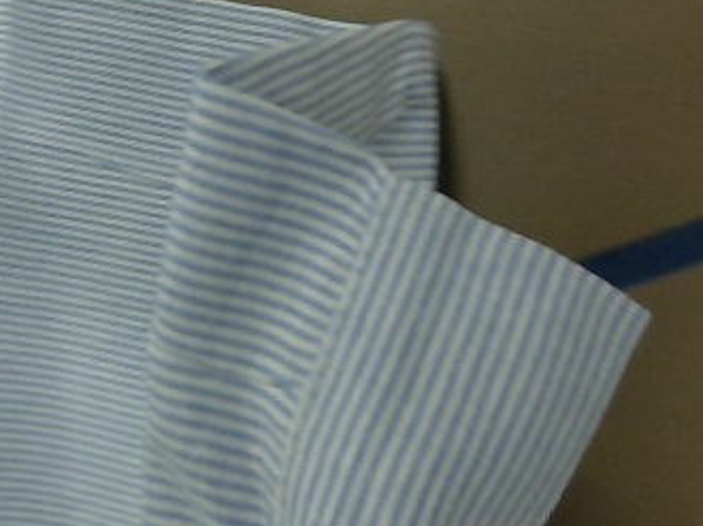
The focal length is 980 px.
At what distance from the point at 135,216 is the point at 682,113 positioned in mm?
138

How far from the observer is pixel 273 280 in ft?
0.583

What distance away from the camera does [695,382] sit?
0.245 meters

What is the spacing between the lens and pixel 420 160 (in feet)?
0.778

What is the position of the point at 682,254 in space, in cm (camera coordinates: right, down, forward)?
(7.8, -0.3, 24.5)

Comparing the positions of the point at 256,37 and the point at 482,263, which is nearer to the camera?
the point at 482,263

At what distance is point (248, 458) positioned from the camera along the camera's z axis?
0.576 feet

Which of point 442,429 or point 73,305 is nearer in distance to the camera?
point 442,429

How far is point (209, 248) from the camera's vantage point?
180 millimetres

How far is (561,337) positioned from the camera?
0.161 m

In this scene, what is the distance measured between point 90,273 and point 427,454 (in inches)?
5.23

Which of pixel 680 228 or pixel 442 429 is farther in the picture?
pixel 680 228

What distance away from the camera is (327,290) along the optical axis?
172mm

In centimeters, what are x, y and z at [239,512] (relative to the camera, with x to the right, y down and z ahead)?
(-2.0, 4.3, 17.4)

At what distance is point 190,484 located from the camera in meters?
0.176

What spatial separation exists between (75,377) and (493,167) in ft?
0.400

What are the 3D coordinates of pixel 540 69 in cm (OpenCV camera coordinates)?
(4.6, -4.8, 24.7)

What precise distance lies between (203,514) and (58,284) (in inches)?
4.21

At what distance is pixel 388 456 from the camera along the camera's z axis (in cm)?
15.6

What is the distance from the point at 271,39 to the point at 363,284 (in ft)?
0.351

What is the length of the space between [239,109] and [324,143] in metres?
0.017
